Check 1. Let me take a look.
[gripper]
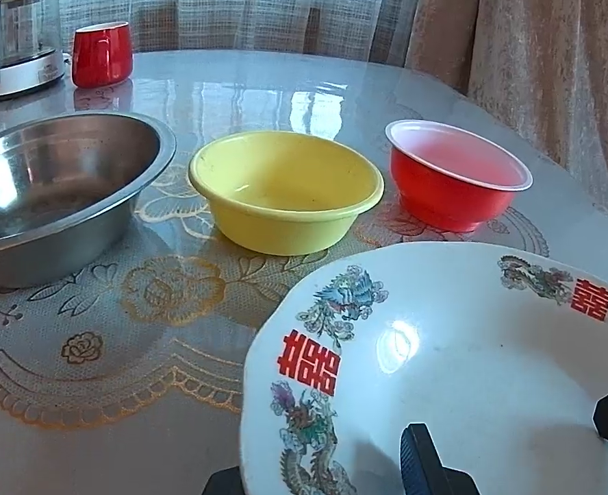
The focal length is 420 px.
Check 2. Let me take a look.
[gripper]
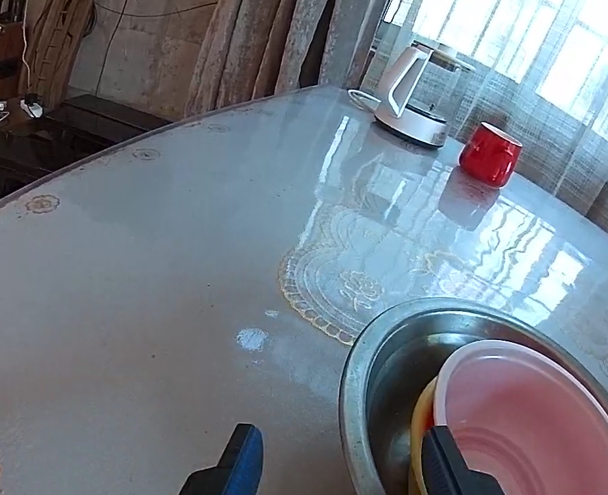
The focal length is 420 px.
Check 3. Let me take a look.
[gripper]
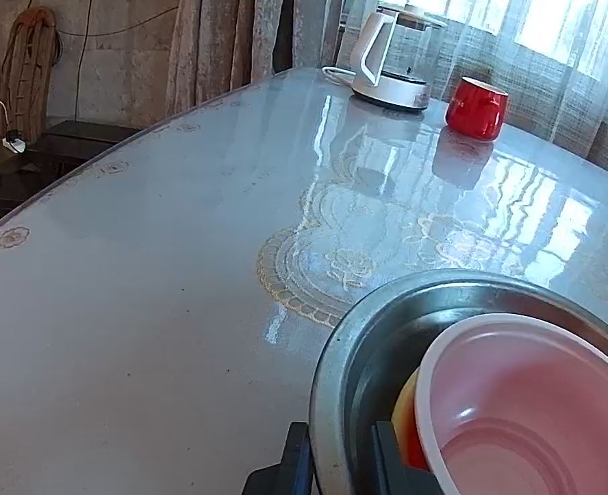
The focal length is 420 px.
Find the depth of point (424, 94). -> 64.9 centimetres
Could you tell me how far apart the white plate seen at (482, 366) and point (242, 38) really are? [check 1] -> 100.5 centimetres
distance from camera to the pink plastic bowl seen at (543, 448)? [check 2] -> 16.7 centimetres
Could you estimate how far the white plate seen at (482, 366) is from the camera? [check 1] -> 15.9 centimetres
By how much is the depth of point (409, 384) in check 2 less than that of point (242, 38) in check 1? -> 77.4 centimetres
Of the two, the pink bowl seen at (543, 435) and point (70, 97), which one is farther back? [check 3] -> point (70, 97)
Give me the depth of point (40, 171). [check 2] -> 107.6 centimetres
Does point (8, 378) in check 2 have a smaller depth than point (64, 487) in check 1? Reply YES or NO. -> NO
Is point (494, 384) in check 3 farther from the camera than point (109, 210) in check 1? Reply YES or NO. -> NO
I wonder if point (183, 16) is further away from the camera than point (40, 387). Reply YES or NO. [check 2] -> YES
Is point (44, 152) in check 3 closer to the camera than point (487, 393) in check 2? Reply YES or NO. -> NO
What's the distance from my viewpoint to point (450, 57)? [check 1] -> 93.5 centimetres
